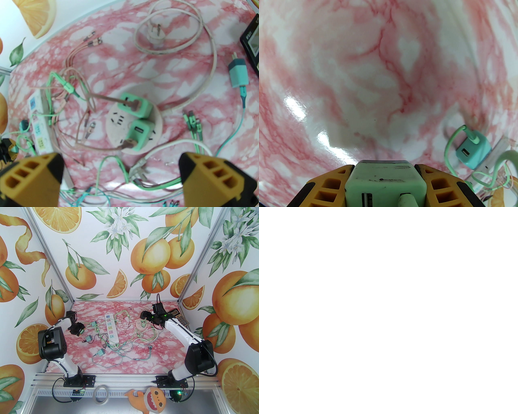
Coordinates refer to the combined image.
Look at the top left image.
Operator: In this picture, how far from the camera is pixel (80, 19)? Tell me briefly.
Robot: The distance between the lens and pixel (80, 19) is 35.0 centimeters.
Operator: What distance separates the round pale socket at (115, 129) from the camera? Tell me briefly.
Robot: The depth of the round pale socket at (115, 129) is 23.2 centimeters.
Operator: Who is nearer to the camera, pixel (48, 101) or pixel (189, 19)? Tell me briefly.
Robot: Between pixel (48, 101) and pixel (189, 19), the one closer to the camera is pixel (189, 19).
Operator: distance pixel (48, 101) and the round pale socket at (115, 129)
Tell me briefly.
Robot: The distance from pixel (48, 101) to the round pale socket at (115, 129) is 22.7 centimeters.
